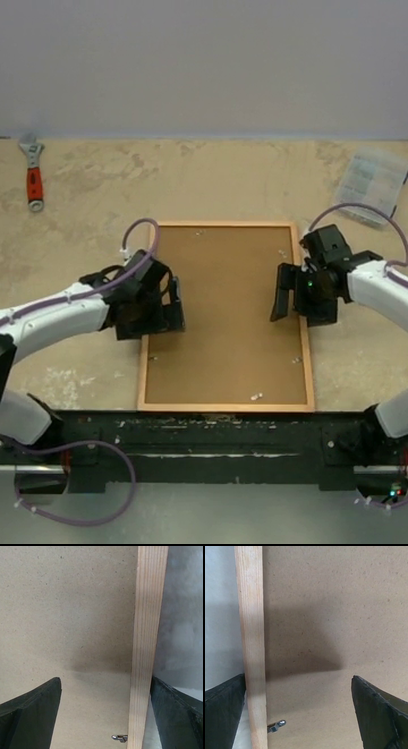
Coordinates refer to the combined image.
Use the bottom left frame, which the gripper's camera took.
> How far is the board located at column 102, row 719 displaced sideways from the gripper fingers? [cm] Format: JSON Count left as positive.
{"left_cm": 0.3}
